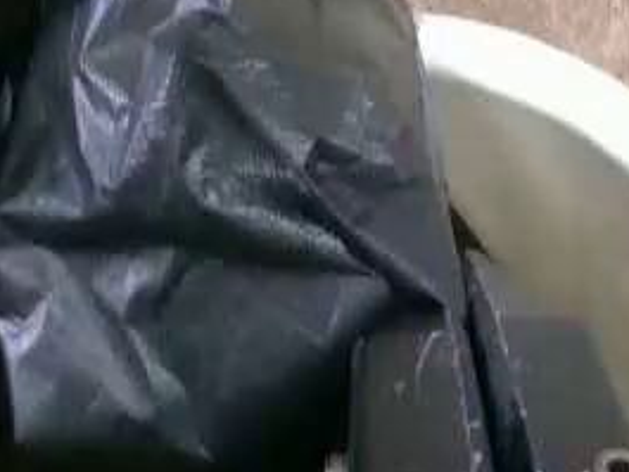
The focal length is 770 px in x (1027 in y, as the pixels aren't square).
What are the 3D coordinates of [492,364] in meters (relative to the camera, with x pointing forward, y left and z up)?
(0.114, -0.027, -0.014)

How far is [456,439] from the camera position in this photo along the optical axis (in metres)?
0.099

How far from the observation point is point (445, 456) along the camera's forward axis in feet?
0.316

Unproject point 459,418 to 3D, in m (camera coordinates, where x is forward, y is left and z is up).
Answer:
(0.102, -0.019, -0.018)

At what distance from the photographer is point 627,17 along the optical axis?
0.486 meters

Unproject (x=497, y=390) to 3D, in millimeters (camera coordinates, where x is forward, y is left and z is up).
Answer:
(110, -26, -17)

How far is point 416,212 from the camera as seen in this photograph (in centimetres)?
12.3

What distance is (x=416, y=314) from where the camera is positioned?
4.67 inches

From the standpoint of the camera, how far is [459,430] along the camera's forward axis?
0.100m

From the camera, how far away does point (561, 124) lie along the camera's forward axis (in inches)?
6.27

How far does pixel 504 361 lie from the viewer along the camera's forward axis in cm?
10.9

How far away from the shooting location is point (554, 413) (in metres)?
0.099
